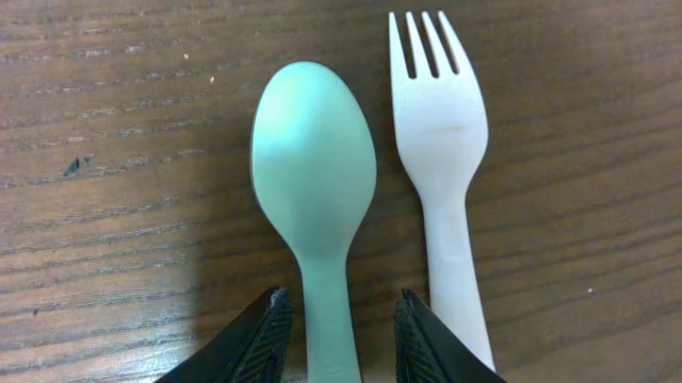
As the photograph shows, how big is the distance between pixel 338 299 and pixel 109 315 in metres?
0.062

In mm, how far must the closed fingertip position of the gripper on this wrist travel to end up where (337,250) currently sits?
18

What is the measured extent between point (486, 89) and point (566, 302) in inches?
2.84

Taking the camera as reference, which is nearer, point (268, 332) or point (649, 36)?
point (268, 332)

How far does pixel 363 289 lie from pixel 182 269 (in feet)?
0.168

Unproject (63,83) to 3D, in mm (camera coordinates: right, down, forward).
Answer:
(-74, -29, 92)

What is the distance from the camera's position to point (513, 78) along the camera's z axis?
0.355ft

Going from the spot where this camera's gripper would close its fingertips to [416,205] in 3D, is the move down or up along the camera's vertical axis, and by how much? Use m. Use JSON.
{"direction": "up", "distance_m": 0.030}

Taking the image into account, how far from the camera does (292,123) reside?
0.091 m

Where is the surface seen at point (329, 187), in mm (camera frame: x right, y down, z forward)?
(-2, -1, 92)

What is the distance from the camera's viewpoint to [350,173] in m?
0.093

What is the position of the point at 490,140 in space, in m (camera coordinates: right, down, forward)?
(0.047, -0.015, 0.107)

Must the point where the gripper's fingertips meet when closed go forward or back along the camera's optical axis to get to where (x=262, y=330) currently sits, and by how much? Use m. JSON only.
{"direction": "back", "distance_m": 0.019}

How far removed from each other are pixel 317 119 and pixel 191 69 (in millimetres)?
39

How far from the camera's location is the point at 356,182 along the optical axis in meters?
0.094

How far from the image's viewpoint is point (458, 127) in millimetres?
97

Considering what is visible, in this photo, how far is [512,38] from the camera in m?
0.108

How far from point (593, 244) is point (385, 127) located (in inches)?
3.06

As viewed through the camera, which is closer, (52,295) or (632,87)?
(52,295)

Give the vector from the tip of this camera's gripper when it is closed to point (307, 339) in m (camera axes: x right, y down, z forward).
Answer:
(-0.008, 0.008, 0.003)

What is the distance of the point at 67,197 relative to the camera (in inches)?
3.61

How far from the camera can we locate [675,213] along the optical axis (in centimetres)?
11.4

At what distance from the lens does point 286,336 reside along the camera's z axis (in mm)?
98

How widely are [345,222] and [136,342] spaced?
0.216 ft
